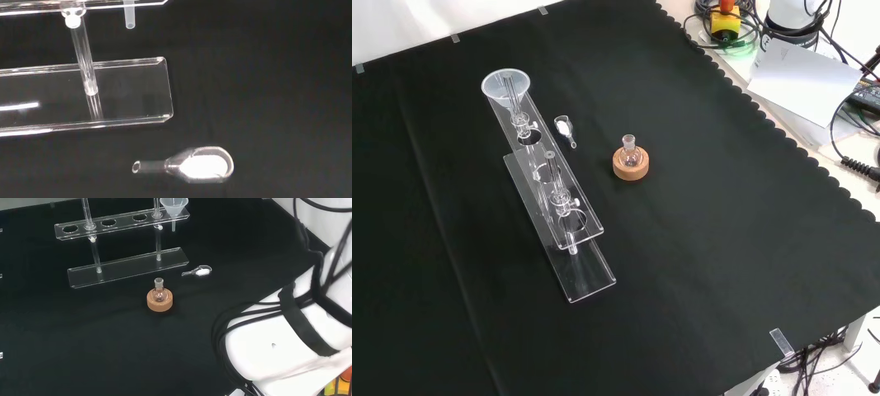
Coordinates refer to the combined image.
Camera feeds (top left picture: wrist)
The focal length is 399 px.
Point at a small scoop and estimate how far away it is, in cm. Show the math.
Pixel: (185, 166)
Edge pixels: (132, 164), (233, 164)
Size in pixels = 233 - 132 = 101 px
Real size ~ 10.9 cm
Distance = focal length * real size / size in pixels = 399 * 10.9 / 101 = 43.1 cm
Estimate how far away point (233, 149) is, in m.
0.450
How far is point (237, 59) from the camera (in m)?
0.541
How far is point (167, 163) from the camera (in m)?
0.439
